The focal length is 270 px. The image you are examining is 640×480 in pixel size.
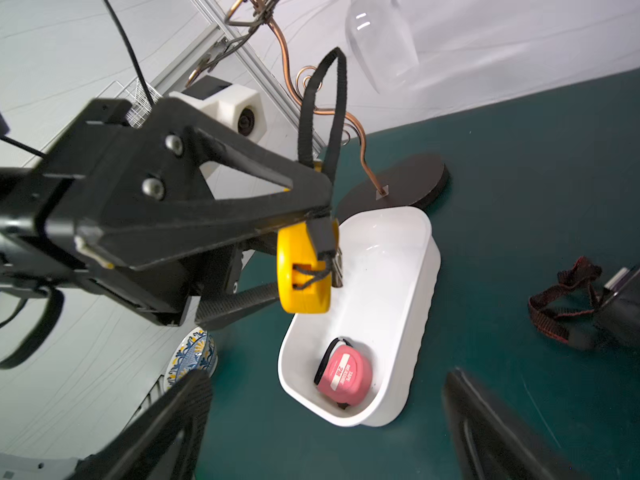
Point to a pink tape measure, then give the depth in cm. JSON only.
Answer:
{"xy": [343, 375], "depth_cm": 33.0}

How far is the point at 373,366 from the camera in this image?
33.3 cm

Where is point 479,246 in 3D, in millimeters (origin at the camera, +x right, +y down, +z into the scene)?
(201, 8, 341)

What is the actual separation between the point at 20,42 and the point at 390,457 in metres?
0.84

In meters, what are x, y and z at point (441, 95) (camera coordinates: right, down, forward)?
(0.238, -0.264, 0.523)

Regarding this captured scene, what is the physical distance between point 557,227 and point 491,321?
0.12 m

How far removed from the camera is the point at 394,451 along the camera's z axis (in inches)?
10.56

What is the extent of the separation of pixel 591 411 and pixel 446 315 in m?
0.13

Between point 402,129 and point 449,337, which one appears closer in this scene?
point 449,337

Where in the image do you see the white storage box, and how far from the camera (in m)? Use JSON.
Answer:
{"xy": [423, 317], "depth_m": 0.305}

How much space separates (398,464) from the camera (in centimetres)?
26.1

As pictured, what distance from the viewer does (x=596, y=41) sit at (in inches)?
13.74

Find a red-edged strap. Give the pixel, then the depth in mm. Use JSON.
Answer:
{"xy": [581, 275], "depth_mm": 252}

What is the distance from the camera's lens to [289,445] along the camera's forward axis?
34.1 centimetres

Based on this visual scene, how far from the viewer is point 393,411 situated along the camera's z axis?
0.27 m

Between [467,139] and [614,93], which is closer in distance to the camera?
[614,93]

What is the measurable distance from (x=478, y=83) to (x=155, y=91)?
66.3 cm

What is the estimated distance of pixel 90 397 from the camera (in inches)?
23.65

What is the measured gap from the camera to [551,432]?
21.2 cm

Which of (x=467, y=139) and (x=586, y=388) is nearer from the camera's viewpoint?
(x=586, y=388)

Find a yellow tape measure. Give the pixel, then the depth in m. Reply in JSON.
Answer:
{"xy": [300, 278], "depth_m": 0.111}
